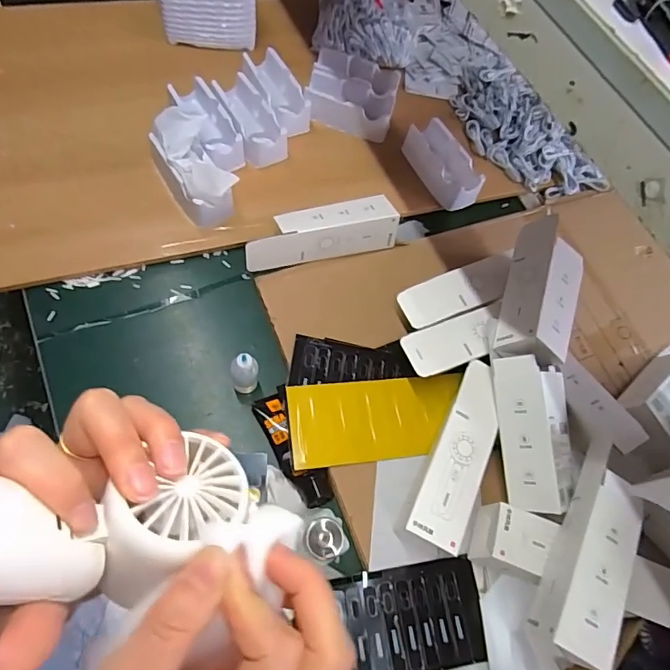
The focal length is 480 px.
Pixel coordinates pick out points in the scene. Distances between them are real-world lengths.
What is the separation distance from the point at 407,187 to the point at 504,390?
0.432 m

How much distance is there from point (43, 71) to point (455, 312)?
79.1cm

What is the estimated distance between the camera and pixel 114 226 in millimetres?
713

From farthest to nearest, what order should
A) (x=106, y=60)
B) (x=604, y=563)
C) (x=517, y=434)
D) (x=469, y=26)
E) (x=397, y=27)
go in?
(x=469, y=26), (x=397, y=27), (x=106, y=60), (x=517, y=434), (x=604, y=563)

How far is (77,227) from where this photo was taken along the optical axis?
0.702 m

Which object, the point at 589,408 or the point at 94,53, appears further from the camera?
the point at 94,53

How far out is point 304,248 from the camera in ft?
2.334

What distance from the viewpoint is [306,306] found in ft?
2.276

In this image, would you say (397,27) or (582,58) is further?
(397,27)

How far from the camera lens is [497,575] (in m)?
0.567

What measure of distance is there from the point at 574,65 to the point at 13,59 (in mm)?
910

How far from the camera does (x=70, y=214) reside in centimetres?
70.5

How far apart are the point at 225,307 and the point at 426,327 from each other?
29.6 cm

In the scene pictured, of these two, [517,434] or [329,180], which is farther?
[329,180]

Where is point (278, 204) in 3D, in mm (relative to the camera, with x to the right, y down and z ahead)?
(-91, -209, 763)

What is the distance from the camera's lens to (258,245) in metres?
0.686

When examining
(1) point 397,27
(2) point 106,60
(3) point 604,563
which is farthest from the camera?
(1) point 397,27

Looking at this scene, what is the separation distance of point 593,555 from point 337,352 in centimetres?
37.8

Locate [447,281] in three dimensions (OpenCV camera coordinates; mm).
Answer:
(165, -78, 698)

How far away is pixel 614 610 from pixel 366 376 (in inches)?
14.66

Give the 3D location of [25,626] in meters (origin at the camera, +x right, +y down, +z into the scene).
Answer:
(-0.097, 0.091, 0.149)

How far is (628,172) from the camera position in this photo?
29.5 centimetres

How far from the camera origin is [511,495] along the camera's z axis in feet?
1.913
